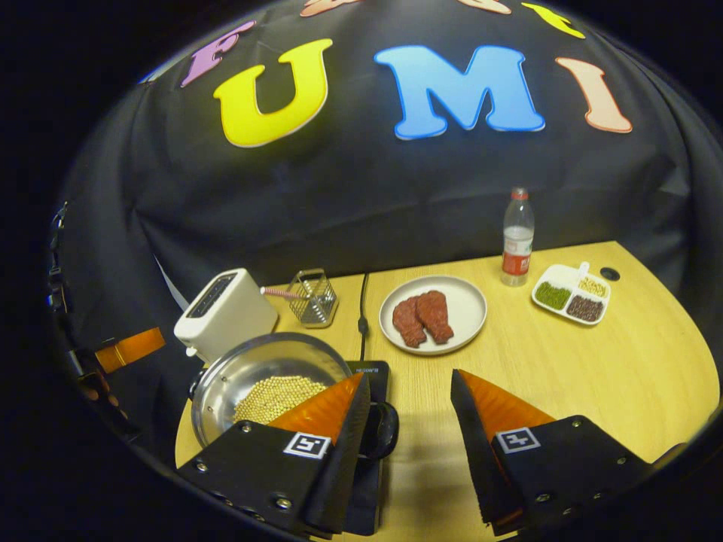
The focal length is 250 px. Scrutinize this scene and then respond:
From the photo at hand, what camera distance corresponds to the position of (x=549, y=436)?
45 millimetres

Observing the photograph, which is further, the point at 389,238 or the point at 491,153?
the point at 389,238

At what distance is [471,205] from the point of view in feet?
1.647

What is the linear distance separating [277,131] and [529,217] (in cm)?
56.2

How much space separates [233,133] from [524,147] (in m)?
0.669

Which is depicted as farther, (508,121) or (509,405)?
(508,121)

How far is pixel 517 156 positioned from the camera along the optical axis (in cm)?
40.0

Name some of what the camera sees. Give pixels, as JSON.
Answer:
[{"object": "dark induction cooktop", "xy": [372, 373]}]

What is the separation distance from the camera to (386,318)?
18.63 inches

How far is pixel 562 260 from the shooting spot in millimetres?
456

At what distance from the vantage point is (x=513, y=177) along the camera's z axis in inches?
17.05

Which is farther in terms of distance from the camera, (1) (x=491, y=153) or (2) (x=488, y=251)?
(2) (x=488, y=251)

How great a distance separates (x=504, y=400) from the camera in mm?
86

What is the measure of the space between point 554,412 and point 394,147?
63.0cm

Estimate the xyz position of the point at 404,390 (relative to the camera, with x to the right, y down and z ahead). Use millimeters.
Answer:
(63, 221, 345)

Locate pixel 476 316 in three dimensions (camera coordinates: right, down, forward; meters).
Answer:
(0.215, 0.099, 0.412)

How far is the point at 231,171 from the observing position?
48.9cm

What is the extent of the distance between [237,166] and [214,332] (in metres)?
0.422
